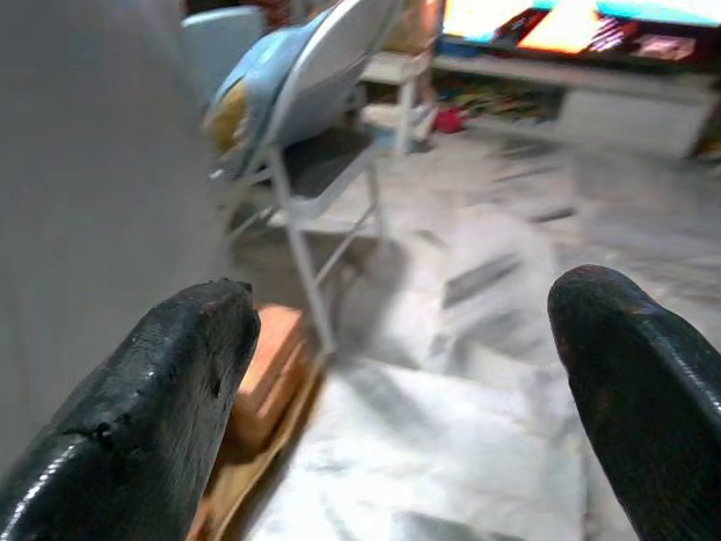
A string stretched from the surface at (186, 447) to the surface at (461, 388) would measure 40.8 in.
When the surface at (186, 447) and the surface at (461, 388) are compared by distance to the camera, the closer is the surface at (186, 447).
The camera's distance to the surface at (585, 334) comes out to 3.3 in.
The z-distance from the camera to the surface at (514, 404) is 40.1 in.
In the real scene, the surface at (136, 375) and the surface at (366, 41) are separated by 39.3 in, point to point.
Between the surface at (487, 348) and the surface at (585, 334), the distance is 43.5 in.
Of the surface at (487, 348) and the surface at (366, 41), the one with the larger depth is the surface at (487, 348).
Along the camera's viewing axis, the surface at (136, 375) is 2.4 in out.
